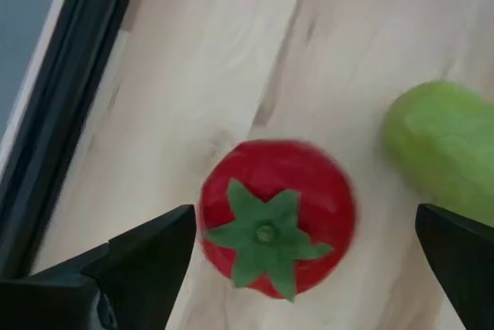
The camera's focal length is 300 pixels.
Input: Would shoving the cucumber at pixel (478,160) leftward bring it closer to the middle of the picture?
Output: yes
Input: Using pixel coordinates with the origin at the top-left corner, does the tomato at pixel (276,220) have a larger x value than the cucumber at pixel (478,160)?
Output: no
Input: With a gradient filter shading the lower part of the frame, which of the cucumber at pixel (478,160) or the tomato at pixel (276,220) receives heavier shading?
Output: the tomato
